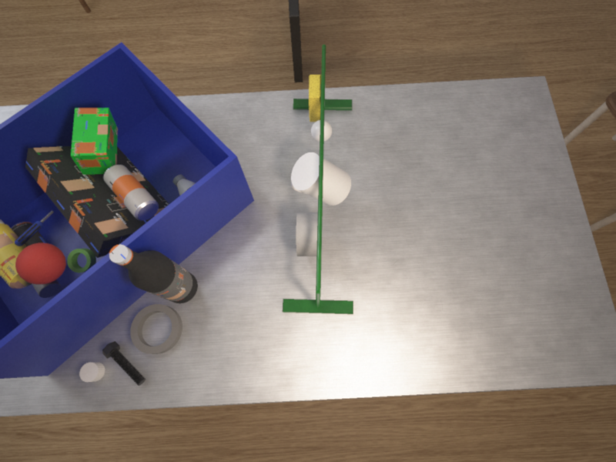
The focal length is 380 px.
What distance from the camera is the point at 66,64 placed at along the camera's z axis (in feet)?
6.880

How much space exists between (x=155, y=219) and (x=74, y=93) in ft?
1.266

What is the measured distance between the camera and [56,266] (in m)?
0.730

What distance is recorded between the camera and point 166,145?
1.017 m

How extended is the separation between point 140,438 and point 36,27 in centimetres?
226.6

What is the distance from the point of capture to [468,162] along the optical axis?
98.6 centimetres

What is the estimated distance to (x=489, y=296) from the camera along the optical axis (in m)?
0.876

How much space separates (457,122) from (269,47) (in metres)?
1.430

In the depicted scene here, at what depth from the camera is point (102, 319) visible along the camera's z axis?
33.06 inches

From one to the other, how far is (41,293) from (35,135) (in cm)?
35.8

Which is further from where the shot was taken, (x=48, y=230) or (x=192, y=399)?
(x=48, y=230)

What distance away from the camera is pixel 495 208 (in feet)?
3.098

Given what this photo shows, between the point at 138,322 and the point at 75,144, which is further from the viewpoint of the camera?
the point at 138,322

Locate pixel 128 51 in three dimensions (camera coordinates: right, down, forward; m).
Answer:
(-0.395, -0.395, 0.845)

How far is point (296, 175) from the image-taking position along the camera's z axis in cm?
80.6

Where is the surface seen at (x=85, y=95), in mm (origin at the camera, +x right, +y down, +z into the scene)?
(-504, -307, 869)

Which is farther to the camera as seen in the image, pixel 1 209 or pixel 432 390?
pixel 1 209
